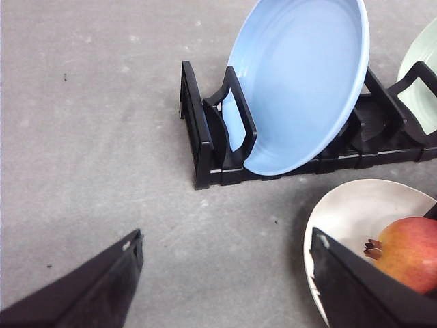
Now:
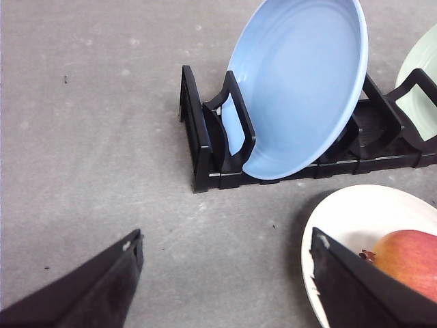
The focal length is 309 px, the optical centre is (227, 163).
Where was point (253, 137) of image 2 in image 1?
[254, 133]
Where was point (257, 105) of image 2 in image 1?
[258, 101]
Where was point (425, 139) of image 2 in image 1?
[427, 133]
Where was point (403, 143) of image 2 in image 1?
[405, 137]
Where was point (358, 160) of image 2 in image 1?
[360, 155]
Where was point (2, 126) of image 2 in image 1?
[2, 125]
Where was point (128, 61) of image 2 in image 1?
[128, 58]
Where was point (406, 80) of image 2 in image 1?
[408, 74]
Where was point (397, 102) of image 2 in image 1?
[398, 96]
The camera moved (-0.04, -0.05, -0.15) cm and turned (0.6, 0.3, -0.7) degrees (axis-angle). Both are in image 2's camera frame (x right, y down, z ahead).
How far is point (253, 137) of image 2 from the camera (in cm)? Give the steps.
Match in image 1: (254, 133)
Lens distortion: small
With the camera's turn undone = (254, 133) rotated by (-0.6, -0.3, 0.7) degrees = (253, 137)
Parallax in x = 253 − 253 = 0 px, too small to triangulate
Depth by eye ≈ 30.7 cm
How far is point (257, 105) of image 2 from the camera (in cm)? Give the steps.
Match in image 1: (258, 101)
Lens distortion: small
With the camera's turn undone = (258, 101) rotated by (-0.6, -0.3, 0.7) degrees = (257, 105)
Parallax in x = 257 − 257 = 0 px, too small to triangulate
Depth by eye ≈ 37.3 cm
